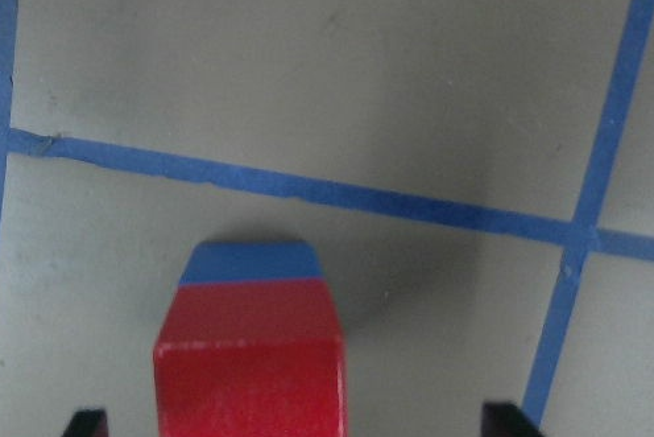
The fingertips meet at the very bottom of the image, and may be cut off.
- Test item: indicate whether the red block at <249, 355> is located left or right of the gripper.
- Left for the red block at <249, 355>.
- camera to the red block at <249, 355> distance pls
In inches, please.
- I'd estimate 6.1 inches.
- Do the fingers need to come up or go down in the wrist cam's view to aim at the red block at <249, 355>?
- Move up in the image.
